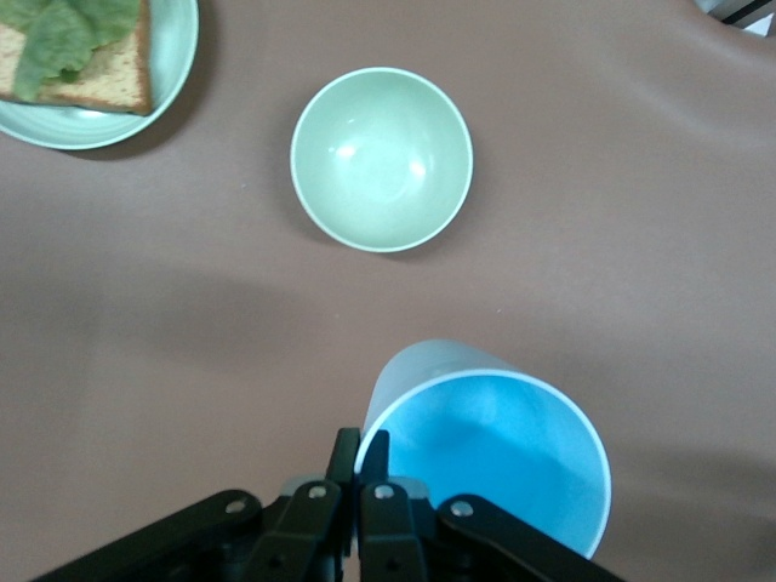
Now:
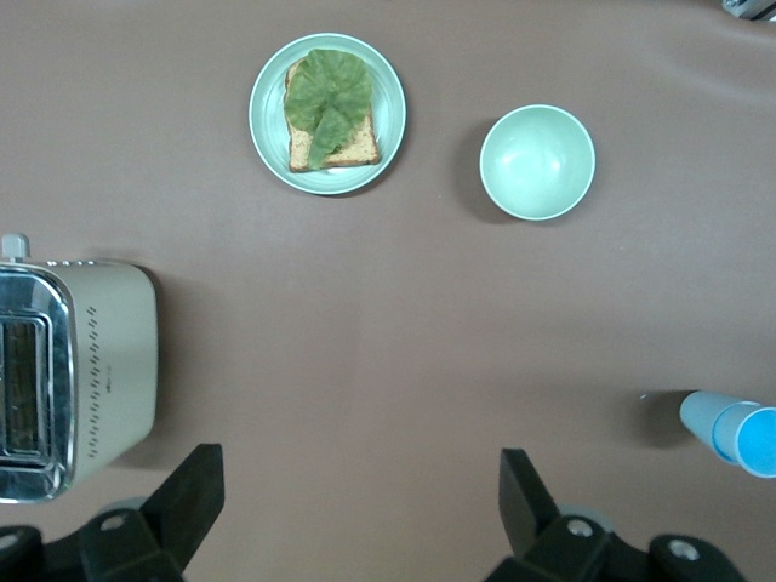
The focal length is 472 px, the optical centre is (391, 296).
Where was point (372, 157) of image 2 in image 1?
[134, 101]
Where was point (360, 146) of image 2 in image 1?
[116, 79]
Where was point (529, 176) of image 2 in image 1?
[380, 180]
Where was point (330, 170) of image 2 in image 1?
[76, 111]
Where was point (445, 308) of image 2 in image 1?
[228, 356]
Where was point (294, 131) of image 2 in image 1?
[3, 29]
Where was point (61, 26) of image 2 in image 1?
out of view
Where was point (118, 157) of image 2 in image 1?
out of view
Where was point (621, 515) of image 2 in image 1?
out of view
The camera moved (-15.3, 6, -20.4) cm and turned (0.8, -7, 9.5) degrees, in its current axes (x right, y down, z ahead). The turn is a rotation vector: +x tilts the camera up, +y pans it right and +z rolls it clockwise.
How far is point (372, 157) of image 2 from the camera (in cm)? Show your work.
In image 1: (134, 101)
Lens distortion: small
Corrected for the turn = (134, 101) rotated by (-0.8, 7, -9.5) degrees = (180, 157)
Shift in x = 180 - 372 = -192 px
Pixels from centre = 180 - 391 = -211 px
Depth = (focal length * move right - pixels from centre * move ahead) / shift = (472 * (-15.3) - (-211) * (-20.4)) / (-192) = (-7221.6 - 4304.4) / (-192) = -11526 / (-192) = 60.0 cm
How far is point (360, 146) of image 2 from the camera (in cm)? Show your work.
In image 1: (116, 79)
Lens distortion: small
Corrected for the turn = (116, 79) rotated by (-0.8, 7, -9.5) degrees = (161, 141)
Shift in x = 161 - 360 = -199 px
Pixels from centre = 161 - 391 = -230 px
Depth = (focal length * move right - pixels from centre * move ahead) / shift = (472 * (-15.3) - (-230) * (-20.4)) / (-199) = (-7221.6 - 4692) / (-199) = -11913.6 / (-199) = 59.9 cm
